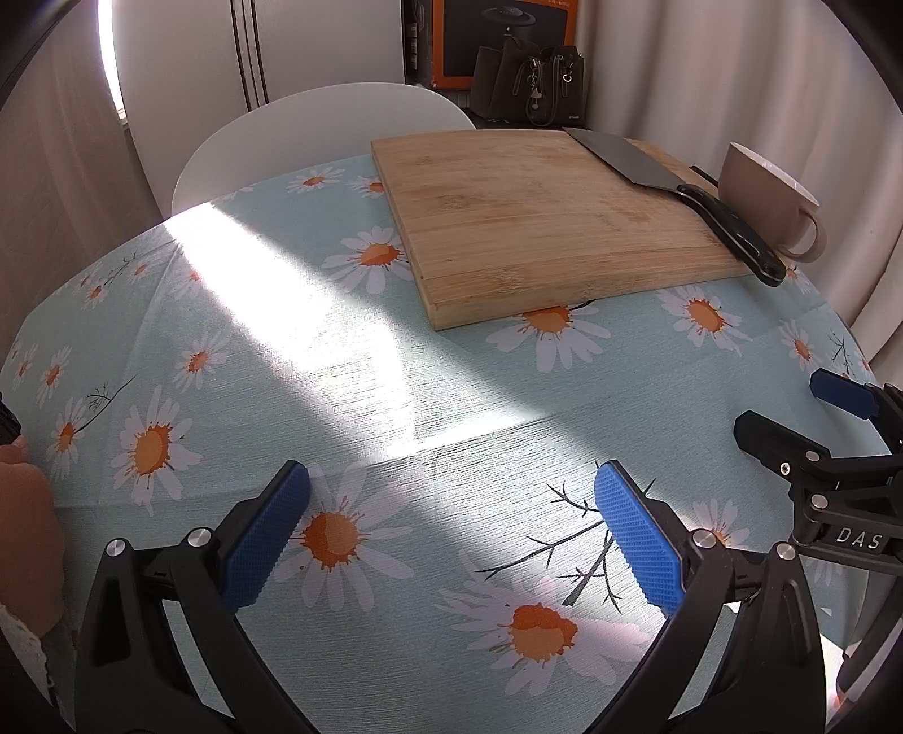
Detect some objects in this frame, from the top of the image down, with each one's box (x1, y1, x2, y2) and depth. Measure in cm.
dark handbag: [470, 37, 584, 127]; 60.3 cm
white chair: [172, 82, 475, 216]; 31.6 cm
wooden cutting board: [372, 130, 748, 330]; 18.0 cm

